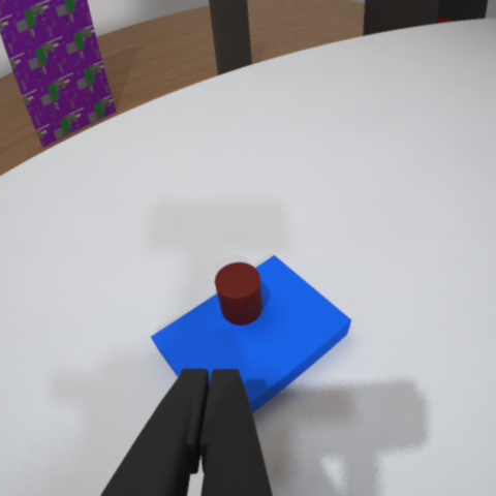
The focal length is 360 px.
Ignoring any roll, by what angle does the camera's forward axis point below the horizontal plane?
47 degrees
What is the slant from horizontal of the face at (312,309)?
0 degrees
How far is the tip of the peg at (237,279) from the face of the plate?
20 mm
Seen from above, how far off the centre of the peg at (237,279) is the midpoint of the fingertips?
50 mm
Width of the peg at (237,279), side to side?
19 mm
